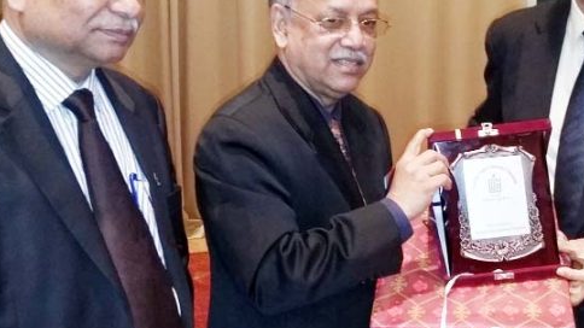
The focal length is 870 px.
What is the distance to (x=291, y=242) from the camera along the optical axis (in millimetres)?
1421

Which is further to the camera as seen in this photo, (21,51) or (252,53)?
(252,53)

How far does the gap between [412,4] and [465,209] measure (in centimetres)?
304

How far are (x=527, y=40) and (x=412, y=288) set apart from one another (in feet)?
1.92

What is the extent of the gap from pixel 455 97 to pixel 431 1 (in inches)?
20.3

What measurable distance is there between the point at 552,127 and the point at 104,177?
81 cm

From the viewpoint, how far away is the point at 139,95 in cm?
168

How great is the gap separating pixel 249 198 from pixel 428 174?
1.02 feet

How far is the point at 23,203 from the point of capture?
127 centimetres

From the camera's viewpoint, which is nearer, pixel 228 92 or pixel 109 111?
pixel 109 111

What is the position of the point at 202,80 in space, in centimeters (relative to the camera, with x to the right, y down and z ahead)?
(-47, -44, 453)

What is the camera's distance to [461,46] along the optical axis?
445 cm

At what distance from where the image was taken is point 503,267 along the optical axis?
1.55 metres

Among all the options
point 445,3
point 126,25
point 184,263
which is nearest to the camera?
point 126,25

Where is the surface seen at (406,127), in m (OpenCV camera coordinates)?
(0.61, -0.20, 4.57)

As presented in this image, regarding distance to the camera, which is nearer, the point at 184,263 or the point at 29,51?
the point at 29,51

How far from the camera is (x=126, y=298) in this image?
1.36 m

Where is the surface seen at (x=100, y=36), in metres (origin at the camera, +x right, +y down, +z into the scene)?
(-0.30, -0.20, 1.36)

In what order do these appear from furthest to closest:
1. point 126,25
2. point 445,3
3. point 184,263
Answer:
point 445,3 > point 184,263 > point 126,25

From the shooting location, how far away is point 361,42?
5.11ft

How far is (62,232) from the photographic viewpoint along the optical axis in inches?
51.1

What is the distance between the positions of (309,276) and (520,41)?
727mm

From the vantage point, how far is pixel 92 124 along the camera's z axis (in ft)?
4.57
